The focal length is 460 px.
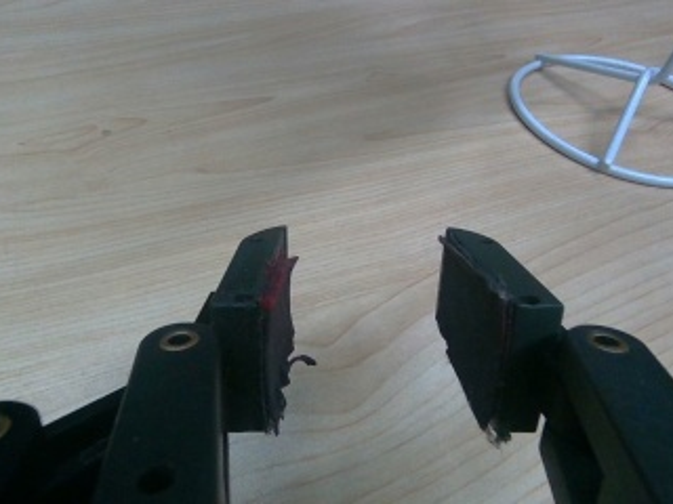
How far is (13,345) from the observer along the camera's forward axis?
15.3cm

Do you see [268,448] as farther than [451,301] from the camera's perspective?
Yes

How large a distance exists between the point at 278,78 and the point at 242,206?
116 mm

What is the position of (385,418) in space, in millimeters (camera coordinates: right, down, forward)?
(16, 55, 149)

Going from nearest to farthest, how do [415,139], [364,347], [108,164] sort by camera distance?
[364,347] → [108,164] → [415,139]

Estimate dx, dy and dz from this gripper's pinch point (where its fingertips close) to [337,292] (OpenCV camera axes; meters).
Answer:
(-0.006, 0.009, 0.066)

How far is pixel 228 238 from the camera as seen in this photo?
0.633ft

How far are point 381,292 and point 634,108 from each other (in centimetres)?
18.4

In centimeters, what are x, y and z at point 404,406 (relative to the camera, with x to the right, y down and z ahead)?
(2.3, 5.1, 15.2)

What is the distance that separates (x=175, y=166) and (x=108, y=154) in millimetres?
35

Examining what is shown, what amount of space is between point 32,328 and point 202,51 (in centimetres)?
21.2

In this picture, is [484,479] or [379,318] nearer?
[484,479]

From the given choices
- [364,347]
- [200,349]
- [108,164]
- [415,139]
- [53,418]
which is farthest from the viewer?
[415,139]

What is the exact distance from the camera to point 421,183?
0.228 metres

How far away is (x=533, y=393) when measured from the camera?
0.079 meters

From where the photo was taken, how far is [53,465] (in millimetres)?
60

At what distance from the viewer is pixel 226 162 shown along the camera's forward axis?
0.738ft

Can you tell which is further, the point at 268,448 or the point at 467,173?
the point at 467,173

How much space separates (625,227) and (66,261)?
0.249 metres

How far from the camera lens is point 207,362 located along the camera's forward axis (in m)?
0.066

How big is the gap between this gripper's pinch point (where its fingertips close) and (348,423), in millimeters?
58

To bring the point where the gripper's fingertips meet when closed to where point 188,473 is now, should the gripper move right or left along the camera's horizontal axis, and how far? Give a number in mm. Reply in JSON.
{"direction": "left", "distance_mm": 22}

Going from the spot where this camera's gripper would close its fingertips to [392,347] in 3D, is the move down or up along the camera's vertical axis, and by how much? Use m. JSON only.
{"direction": "down", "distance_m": 0.027}

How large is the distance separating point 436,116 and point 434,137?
0.021m

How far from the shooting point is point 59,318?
0.529 feet

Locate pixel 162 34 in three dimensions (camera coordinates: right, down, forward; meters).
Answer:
(-0.119, -0.149, 0.307)

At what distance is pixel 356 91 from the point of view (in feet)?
0.918
